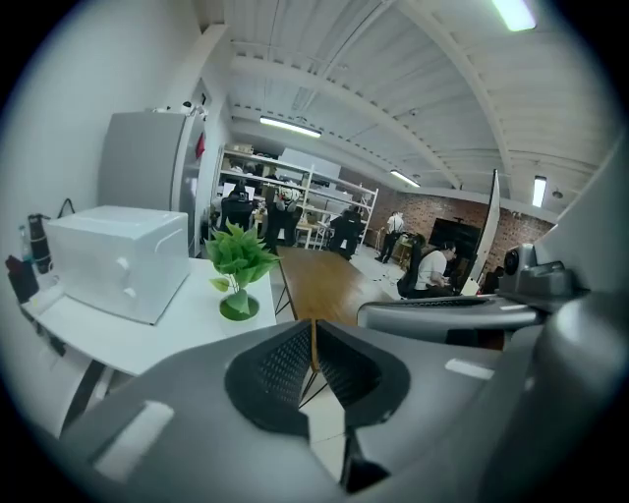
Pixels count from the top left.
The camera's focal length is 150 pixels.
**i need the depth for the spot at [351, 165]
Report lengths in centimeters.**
~396.0 cm

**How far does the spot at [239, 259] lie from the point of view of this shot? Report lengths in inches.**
~11.2 in

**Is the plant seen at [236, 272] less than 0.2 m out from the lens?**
no

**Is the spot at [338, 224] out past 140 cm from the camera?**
yes

